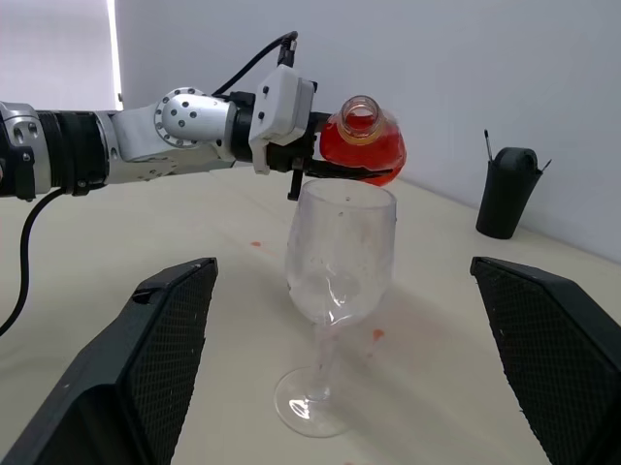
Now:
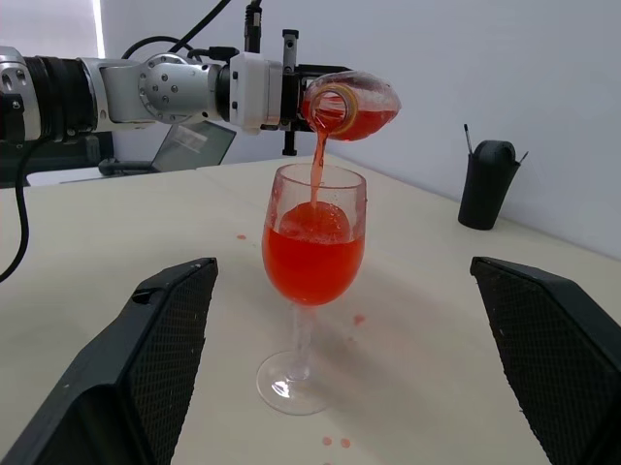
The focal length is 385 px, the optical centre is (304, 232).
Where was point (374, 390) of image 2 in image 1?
[395, 412]
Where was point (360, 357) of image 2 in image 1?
[380, 376]
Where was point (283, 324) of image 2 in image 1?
[301, 338]
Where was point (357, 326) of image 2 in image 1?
[377, 342]
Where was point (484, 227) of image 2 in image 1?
[503, 236]
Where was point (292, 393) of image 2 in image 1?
[312, 414]
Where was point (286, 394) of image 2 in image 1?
[306, 415]
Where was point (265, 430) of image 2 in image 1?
[284, 454]
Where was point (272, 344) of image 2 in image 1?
[289, 360]
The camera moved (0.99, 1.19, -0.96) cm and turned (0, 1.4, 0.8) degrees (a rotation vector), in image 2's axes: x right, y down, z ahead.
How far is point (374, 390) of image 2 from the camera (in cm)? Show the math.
In image 1: (395, 412)
Lens distortion: small
With the camera's turn undone = (395, 412) rotated by (0, -1.4, -0.8) degrees = (388, 410)
Parallax in y = 410 - 390 = 20 px
Pixels from centre = 410 - 232 = 178 px
Depth = (focal length · move down - pixels from centre · move ahead) / parallax = (385 · 1.19 - 178 · (-0.96)) / 20 = (458.15 - (-170.88)) / 20 = 629.03 / 20 = 31.5 cm
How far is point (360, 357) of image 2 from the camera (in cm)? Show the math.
In image 1: (380, 376)
Lens distortion: small
With the camera's turn undone = (380, 376) rotated by (0, -1.4, -0.8) degrees = (372, 374)
Parallax in y = 374 - 357 = 17 px
Pixels from centre = 374 - 232 = 142 px
Depth = (focal length · move down - pixels from centre · move ahead) / parallax = (385 · 1.19 - 142 · (-0.96)) / 17 = (458.15 - (-136.32)) / 17 = 594.47 / 17 = 35.0 cm
